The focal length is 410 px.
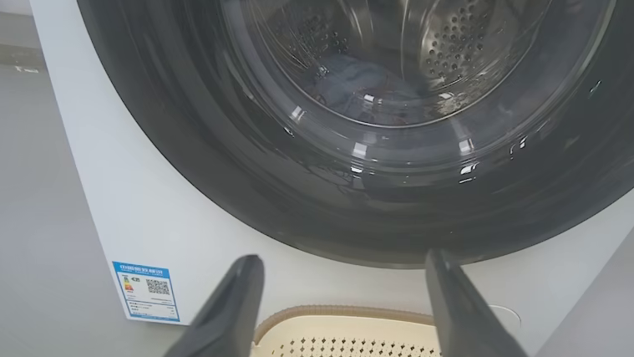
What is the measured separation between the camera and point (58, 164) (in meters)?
0.827

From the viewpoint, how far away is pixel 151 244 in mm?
464

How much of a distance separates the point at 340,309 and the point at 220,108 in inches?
9.98

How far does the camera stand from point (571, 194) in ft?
1.067

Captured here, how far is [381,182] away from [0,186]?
74.3 centimetres

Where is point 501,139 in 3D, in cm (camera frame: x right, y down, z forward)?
(16.2, -3.4, 34.4)

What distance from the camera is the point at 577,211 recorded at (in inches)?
13.06

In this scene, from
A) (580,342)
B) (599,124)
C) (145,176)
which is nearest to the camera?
(599,124)

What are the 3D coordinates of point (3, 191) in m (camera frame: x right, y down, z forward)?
(-0.551, 0.024, 0.765)

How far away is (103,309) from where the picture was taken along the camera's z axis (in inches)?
23.23

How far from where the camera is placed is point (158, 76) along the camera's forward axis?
0.321 metres

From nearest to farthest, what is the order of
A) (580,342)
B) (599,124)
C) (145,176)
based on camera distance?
(599,124) < (145,176) < (580,342)

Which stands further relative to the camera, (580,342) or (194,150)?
(580,342)

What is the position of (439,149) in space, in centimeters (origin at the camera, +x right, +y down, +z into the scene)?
(11.2, -2.6, 35.9)

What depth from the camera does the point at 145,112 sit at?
0.333 meters

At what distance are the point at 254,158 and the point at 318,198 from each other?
0.066 metres

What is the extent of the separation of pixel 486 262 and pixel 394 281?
107mm

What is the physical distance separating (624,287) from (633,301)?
0.114 ft

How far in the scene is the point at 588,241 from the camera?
0.416 metres

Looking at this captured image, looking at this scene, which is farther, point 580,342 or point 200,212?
point 580,342

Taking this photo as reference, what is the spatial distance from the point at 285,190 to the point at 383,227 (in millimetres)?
96

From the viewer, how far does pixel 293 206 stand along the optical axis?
0.372 m

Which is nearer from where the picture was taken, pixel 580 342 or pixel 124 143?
pixel 124 143
